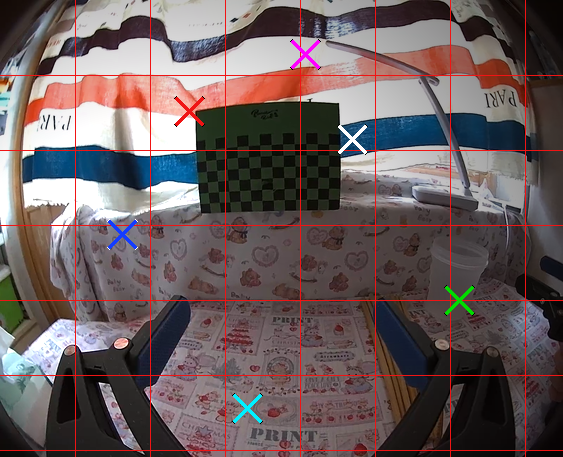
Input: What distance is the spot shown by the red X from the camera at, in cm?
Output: 27.3 cm.
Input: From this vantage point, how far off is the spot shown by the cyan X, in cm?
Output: 14.5 cm.
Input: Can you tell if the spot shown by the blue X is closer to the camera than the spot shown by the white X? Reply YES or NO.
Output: YES.
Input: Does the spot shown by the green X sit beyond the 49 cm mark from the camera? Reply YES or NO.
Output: NO.
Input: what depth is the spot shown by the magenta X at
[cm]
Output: 29.3 cm.
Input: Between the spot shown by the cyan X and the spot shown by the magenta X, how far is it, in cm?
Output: 51.3 cm.
